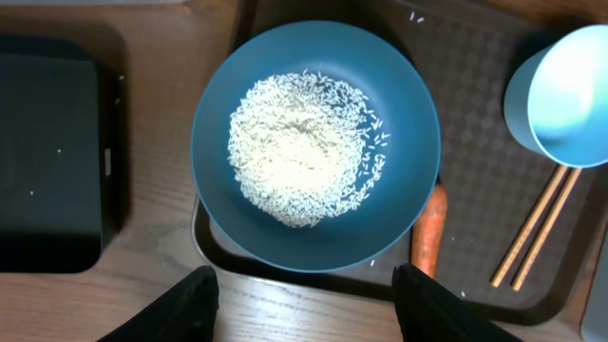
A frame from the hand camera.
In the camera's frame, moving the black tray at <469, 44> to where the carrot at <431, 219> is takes 4 centimetres to the left, 17 centimetres down and 0 centimetres back.
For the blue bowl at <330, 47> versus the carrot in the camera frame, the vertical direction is up.
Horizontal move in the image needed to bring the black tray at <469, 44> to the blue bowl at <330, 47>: left.
